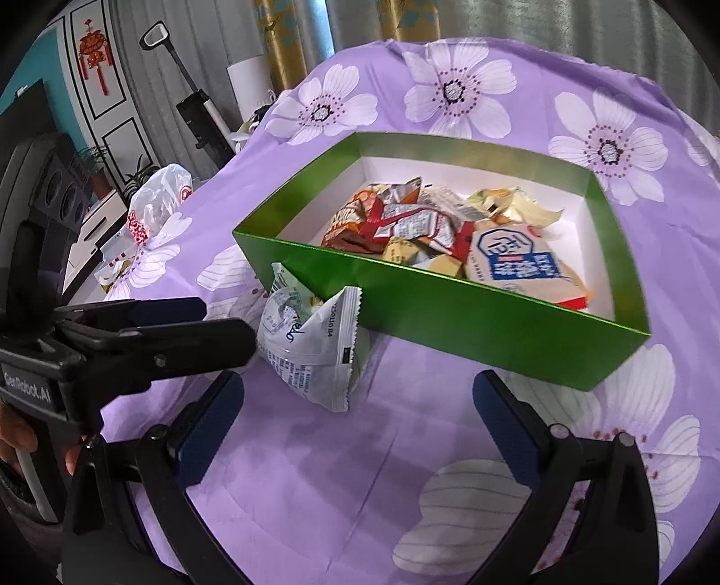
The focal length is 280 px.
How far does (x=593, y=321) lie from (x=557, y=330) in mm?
19

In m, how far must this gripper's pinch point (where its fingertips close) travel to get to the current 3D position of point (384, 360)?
0.049

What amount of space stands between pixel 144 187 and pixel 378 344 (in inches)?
31.46

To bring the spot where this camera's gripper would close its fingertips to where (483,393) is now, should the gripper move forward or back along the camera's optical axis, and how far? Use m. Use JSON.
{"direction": "back", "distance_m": 0.030}

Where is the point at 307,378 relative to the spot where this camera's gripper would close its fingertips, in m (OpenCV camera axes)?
(-0.031, 0.010, 0.017)

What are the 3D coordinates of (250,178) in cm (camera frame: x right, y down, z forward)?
(-17.7, -18.5, 39.1)

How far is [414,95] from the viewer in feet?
1.340

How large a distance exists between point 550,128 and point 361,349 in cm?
46.4

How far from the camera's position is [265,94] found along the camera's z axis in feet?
2.764

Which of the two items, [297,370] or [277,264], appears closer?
[297,370]

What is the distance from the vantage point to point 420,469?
126 millimetres

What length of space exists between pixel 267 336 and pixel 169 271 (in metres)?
0.224

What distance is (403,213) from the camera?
0.631 ft

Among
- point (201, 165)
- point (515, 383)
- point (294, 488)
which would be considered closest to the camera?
point (294, 488)

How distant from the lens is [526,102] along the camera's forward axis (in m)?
0.319

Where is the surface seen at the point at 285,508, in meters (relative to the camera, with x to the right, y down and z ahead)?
(-0.042, 0.121, 0.116)

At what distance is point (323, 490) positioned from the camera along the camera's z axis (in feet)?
0.405

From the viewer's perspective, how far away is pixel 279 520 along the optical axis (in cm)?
11.1

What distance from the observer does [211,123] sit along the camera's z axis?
957 mm

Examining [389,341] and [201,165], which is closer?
[389,341]

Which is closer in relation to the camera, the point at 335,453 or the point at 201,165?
the point at 335,453

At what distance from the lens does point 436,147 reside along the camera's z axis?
0.253 metres

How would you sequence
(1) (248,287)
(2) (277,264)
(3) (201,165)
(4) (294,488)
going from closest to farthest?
(4) (294,488)
(2) (277,264)
(1) (248,287)
(3) (201,165)

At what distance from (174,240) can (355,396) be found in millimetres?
329

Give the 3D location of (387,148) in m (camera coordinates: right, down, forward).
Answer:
(0.029, -0.163, 0.280)

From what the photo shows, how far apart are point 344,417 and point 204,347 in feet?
0.335

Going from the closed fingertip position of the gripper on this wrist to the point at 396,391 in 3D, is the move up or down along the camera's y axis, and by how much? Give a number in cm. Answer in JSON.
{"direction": "down", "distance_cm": 2.3}
